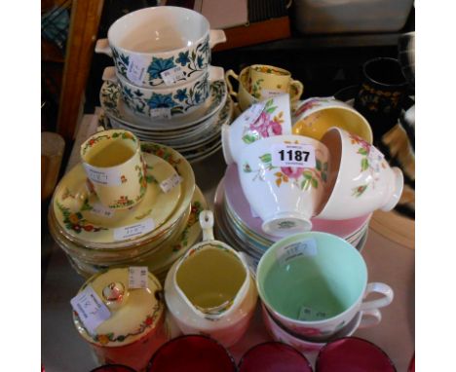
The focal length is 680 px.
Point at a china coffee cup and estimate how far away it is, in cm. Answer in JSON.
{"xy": [317, 283], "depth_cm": 64.6}
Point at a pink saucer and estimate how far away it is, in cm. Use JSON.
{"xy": [255, 222], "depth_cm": 63.0}
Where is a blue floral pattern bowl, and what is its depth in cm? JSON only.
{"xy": [161, 48], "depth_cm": 75.3}
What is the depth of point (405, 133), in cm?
68.0
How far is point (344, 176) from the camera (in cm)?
58.0
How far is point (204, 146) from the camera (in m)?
0.75
